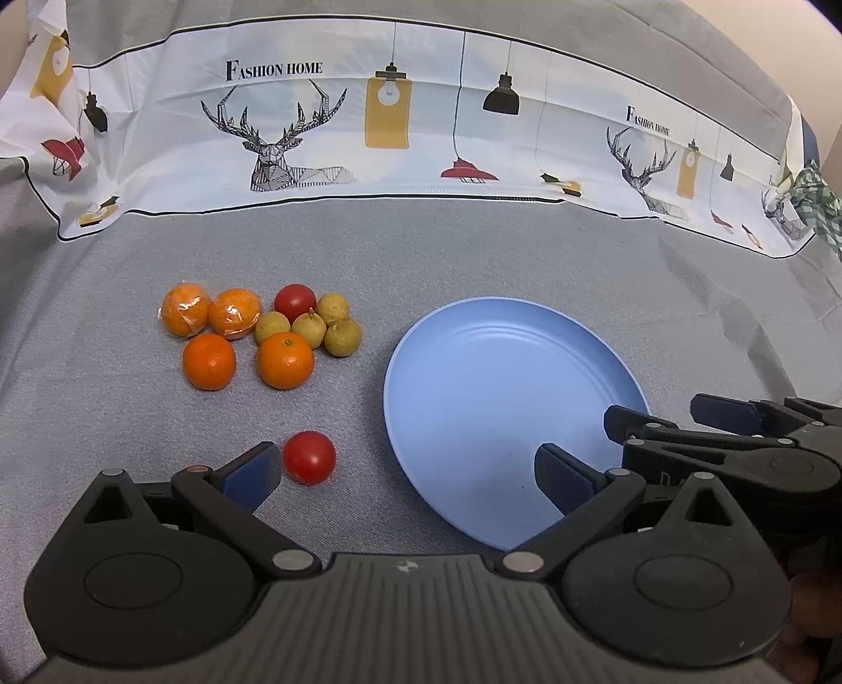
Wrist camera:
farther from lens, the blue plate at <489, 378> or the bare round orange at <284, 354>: blue plate
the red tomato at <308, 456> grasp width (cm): 3.0
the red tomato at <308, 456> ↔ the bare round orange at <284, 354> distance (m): 0.070
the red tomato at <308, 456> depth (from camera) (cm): 20.6
